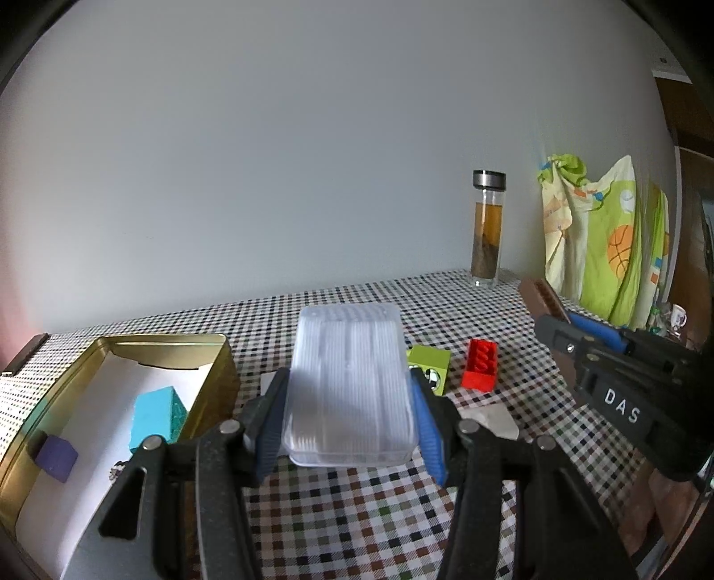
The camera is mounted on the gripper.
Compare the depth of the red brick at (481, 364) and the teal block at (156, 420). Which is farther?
The red brick is further away.
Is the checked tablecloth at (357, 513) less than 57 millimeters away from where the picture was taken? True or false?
False
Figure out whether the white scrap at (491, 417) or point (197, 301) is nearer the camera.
the white scrap at (491, 417)
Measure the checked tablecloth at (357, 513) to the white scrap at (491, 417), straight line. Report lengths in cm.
I'd say 12.0 centimeters.
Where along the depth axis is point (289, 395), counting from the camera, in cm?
The camera is 10.7 centimeters from point (289, 395).
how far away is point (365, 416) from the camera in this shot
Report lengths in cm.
Around 10.2 centimeters.
